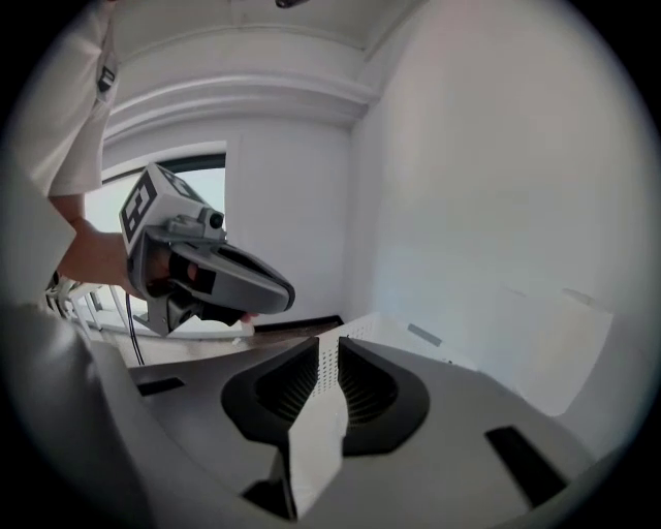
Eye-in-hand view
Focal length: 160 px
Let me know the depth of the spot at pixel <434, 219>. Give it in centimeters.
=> 57.2 cm
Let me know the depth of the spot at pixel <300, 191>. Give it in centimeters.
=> 121.8 cm
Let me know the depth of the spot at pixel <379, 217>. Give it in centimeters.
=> 93.7 cm
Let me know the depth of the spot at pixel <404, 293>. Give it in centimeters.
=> 76.9 cm
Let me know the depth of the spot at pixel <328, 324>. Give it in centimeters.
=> 170.3 cm
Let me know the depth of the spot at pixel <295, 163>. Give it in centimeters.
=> 113.5 cm
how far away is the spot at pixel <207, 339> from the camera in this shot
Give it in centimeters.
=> 129.9 cm
